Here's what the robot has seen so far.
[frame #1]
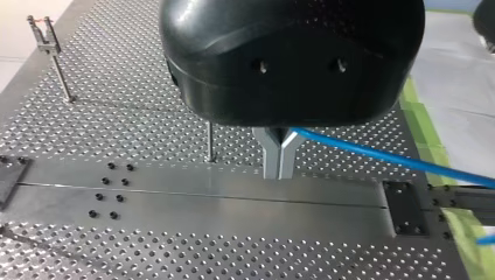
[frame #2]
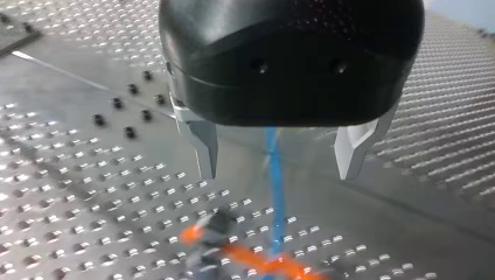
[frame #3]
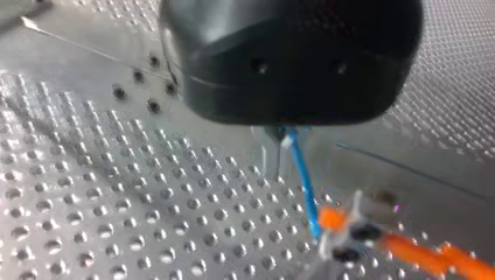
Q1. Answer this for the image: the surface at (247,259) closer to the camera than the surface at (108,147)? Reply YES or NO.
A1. YES

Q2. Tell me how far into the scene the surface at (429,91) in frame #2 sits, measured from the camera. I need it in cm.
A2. 54.6 cm

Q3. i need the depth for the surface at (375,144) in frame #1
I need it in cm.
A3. 65.9 cm

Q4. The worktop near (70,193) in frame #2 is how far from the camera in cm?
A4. 26.3 cm

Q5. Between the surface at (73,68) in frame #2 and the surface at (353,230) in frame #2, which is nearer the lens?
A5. The surface at (353,230) in frame #2

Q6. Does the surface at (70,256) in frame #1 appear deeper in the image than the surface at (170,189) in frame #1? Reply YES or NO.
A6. NO

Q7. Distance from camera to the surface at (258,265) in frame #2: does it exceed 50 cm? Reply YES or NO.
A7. NO

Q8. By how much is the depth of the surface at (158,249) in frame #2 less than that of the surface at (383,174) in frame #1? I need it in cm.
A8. 36.5 cm

